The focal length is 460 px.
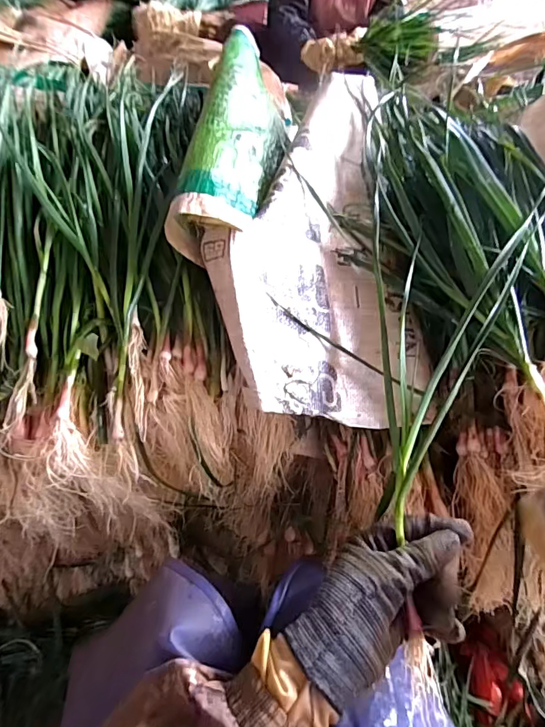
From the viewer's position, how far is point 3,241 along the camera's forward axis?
47.8 cm

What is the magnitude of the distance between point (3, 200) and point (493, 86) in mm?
839

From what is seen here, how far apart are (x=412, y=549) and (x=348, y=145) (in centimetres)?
44.4

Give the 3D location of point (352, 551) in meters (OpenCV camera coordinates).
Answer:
(0.060, 0.141, 0.343)

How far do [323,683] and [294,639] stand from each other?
1.18 inches

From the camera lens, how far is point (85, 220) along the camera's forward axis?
0.479 m

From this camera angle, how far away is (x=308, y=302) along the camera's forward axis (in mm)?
445

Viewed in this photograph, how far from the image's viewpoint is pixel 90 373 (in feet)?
1.465

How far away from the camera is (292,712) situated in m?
0.286

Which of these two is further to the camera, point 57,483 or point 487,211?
point 487,211

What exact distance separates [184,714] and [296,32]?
150.7 cm

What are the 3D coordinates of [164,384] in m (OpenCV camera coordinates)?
(-0.099, 0.019, 0.421)

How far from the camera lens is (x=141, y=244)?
0.467 m

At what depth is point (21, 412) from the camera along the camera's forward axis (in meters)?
0.435

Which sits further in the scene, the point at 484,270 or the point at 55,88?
the point at 55,88

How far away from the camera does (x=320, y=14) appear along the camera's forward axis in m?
1.318

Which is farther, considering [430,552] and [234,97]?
[234,97]

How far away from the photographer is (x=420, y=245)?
1.498 feet

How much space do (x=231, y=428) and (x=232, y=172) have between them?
253 millimetres

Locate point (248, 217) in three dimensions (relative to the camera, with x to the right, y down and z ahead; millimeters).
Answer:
(-22, -137, 428)

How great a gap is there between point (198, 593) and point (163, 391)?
0.173 m

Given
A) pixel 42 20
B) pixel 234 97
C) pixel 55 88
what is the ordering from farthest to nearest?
pixel 42 20 → pixel 55 88 → pixel 234 97

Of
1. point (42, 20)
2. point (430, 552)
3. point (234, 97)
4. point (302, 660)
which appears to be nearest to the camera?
point (302, 660)
